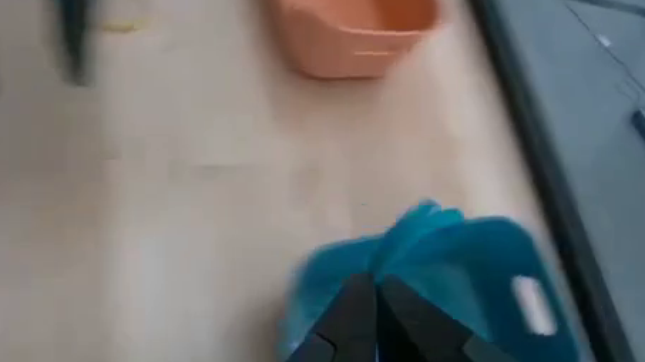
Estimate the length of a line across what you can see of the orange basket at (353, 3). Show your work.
Actual span ~ 10.7 cm
Edge pixels: (276, 16), (437, 16)
Span in pixels = 437 - 276 = 161 px
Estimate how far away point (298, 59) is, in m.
0.31
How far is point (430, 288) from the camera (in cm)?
28.4
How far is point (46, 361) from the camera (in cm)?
20.2
